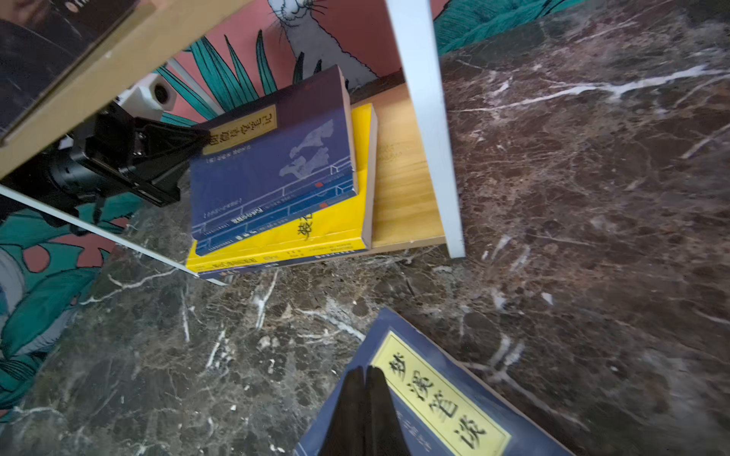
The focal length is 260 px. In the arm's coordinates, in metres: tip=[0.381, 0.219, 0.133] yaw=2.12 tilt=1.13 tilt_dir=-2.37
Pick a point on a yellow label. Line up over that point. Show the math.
Yellow label: pixel (438, 398)
Where the gripper would land: (426, 402)
Offset right in the picture: about 0.009 m
Offset up in the picture: about 0.001 m
Picture right, in the arm's axes = (cos(yaw), sin(yaw)) = (cos(2.12), sin(2.12)) = (-0.522, 0.853)
Picture up, in the arm's axes = (-sin(yaw), cos(yaw)) = (-0.853, -0.522)
Move = offset right * picture right + offset up * picture up = 0.009 * (-0.522, 0.853) + 0.001 * (-0.853, -0.522) = (-0.006, 0.007) m
Target = tip + move = (0.381, 0.219) + (-0.006, 0.007) = (0.375, 0.226) m
Length of the move = sqrt((-0.006)^2 + 0.007^2) = 0.009 m
Already lined up (within 0.02 m)? 0.009 < 0.02, so yes
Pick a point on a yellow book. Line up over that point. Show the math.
Yellow book: pixel (335, 220)
Where the gripper would land: (426, 402)
Offset right in the picture: about -0.041 m
Offset up in the picture: about 0.117 m
Picture right, in the arm's axes = (cos(yaw), sin(yaw)) = (cos(2.12), sin(2.12)) = (-0.522, 0.853)
Picture up, in the arm's axes = (-sin(yaw), cos(yaw)) = (-0.853, -0.522)
Move = offset right * picture right + offset up * picture up = -0.041 * (-0.522, 0.853) + 0.117 * (-0.853, -0.522) = (-0.078, -0.096) m
Target = tip + move = (0.381, 0.219) + (-0.078, -0.096) = (0.303, 0.123) m
Length of the move = sqrt((-0.078)^2 + (-0.096)^2) = 0.124 m
Already lined up (within 0.02 m)? 0.124 >= 0.02, so no
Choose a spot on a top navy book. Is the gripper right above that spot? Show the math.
Top navy book: pixel (276, 165)
Where the gripper would land: (426, 402)
Offset right in the picture: about -0.093 m
Offset up in the picture: about 0.178 m
Picture right, in the arm's axes = (cos(yaw), sin(yaw)) = (cos(2.12), sin(2.12)) = (-0.522, 0.853)
Picture up, in the arm's axes = (-sin(yaw), cos(yaw)) = (-0.853, -0.522)
Move = offset right * picture right + offset up * picture up = -0.093 * (-0.522, 0.853) + 0.178 * (-0.853, -0.522) = (-0.103, -0.172) m
Target = tip + move = (0.381, 0.219) + (-0.103, -0.172) = (0.278, 0.047) m
Length of the move = sqrt((-0.103)^2 + (-0.172)^2) = 0.200 m
Lined up (within 0.02 m)? 0.200 >= 0.02, so no
